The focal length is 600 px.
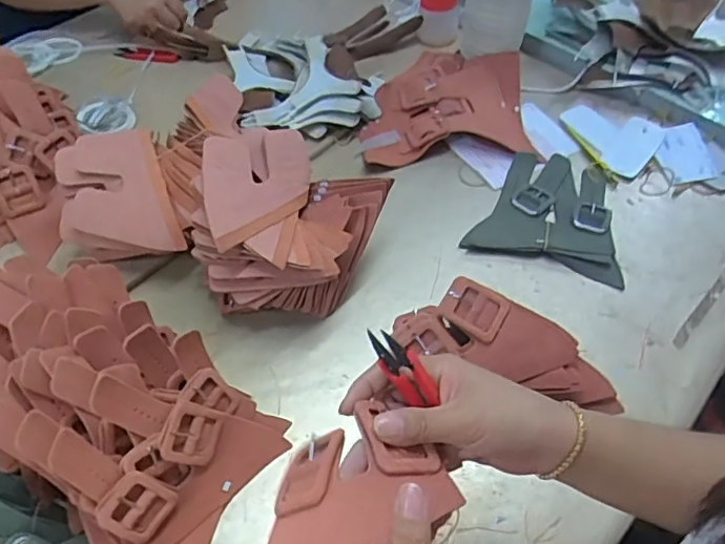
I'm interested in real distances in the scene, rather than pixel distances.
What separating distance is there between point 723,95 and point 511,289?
439 millimetres

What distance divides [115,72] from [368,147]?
41.0 centimetres

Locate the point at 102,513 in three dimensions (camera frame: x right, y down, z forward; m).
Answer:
(-0.197, 0.183, 0.452)

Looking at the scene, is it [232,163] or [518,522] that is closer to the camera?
[518,522]

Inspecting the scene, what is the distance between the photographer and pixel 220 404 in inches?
20.71

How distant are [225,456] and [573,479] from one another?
0.291 metres

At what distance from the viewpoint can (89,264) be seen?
21.21 inches

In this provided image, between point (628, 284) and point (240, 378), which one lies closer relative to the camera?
point (240, 378)

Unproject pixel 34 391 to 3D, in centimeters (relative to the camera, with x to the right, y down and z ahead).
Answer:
(-25.8, 9.4, 46.9)

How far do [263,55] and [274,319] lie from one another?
461 millimetres

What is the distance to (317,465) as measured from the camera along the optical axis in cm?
34.9

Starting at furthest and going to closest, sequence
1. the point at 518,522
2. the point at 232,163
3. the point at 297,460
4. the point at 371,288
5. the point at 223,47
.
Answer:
the point at 223,47 > the point at 371,288 > the point at 232,163 > the point at 518,522 > the point at 297,460

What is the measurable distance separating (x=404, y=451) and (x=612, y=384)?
314 mm

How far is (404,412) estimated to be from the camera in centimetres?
35.3

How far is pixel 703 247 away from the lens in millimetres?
684

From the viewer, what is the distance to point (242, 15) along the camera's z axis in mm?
979

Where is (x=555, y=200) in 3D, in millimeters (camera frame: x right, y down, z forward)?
(232, -87, 719)

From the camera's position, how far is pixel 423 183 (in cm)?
74.6

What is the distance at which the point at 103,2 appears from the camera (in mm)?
882

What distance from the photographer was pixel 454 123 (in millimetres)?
776

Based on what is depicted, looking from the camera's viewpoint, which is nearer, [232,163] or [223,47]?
[232,163]

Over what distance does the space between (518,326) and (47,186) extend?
0.560m

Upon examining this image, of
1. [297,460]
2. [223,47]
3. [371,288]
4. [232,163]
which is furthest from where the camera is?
[223,47]
